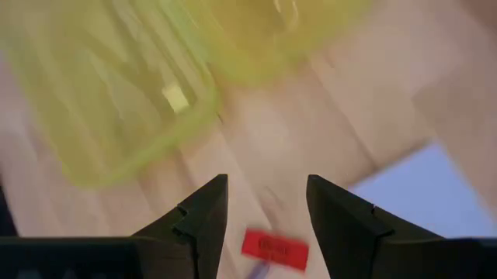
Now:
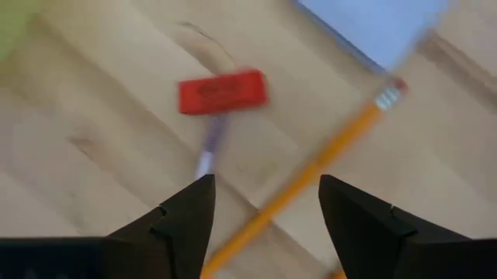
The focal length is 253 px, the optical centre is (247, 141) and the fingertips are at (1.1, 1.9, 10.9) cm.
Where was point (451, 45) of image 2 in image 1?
out of view
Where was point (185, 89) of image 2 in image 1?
[250, 235]
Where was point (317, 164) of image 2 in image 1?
out of view
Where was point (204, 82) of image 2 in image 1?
[264, 236]
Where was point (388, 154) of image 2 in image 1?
out of view
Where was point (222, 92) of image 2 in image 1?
[274, 251]
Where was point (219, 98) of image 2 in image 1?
[271, 254]
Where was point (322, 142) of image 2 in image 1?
out of view
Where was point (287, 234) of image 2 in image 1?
out of view
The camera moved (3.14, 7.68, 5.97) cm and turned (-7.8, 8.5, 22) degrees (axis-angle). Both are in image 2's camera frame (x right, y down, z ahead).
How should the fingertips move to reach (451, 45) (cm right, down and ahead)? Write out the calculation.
Same point in image 1: out of view, so can't triangulate
Estimated depth ≈ 14.6 cm
Right of the camera ≈ 12.0 cm
Down from the camera ≈ -5.6 cm
Offset = (right, down, depth) − fingertips = (12.0, -5.6, 14.6) − (1.1, 1.9, 10.9) = (10.9, -7.5, 3.7) cm
Between the fingers? no
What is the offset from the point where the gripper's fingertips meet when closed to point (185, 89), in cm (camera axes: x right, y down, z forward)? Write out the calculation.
Same point in image 1: (250, 235)
Lens distortion: small
Corrected for the turn = (250, 235) rotated by (7.8, -8.5, -22) degrees = (241, 198)
Disparity in y = 198 − 89 = 109 px
Pixels from centre = 198 − 141 = 57 px
Depth = (focal length × move down − pixels from centre × move ahead) / disparity = (253 × 7.68 − 57 × 5.97) / 109 = (1943.04 − 340.29) / 109 = 1602.75 / 109 = 14.7 cm
Right of the camera = (x − centre x) × depth / focal length = (185 − 247) × 14.7 / 253 = -3.6 cm
Down from the camera = (y − centre y) × depth / focal length = (89 − 141) × 14.7 / 253 = -3.0 cm
Offset = (right, down, depth) − fingertips = (-3.6, -3.0, 14.7) − (1.1, 1.9, 10.9) = (-4.7, -4.9, 3.8) cm
Between the fingers? no
